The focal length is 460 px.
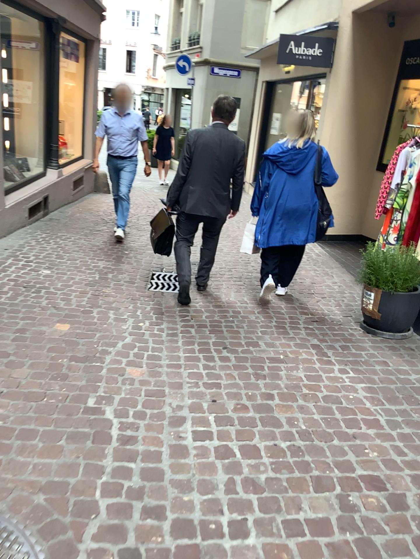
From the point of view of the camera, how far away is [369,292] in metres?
3.45

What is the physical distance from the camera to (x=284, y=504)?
1790 mm

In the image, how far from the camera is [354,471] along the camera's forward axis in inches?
78.7

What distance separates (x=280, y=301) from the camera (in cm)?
402

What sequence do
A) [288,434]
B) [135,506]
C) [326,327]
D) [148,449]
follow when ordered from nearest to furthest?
1. [135,506]
2. [148,449]
3. [288,434]
4. [326,327]

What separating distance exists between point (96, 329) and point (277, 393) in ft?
4.26

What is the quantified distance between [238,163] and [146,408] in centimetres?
216

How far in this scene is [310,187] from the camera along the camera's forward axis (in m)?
3.69

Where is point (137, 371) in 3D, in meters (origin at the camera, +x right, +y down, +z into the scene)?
(-0.41, 0.57, 2.68)

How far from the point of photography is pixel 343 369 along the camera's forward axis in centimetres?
291

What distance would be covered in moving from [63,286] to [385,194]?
2836 millimetres

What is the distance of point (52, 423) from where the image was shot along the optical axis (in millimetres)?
2109

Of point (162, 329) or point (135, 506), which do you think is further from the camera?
point (162, 329)

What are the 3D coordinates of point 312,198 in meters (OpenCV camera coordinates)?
(0.83, -0.60, 3.71)

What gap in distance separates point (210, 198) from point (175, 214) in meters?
0.32

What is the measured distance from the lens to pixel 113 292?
3.85 metres

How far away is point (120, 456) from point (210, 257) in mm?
2258

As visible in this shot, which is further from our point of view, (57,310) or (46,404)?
(57,310)

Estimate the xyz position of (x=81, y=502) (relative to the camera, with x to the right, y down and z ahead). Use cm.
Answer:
(-47, 83, 169)

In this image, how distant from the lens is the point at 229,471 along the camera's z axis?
1.94 m

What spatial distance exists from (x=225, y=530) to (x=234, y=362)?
1.32m

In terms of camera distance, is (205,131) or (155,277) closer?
(205,131)

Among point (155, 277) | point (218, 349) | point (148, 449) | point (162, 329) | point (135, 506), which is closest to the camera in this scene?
point (135, 506)
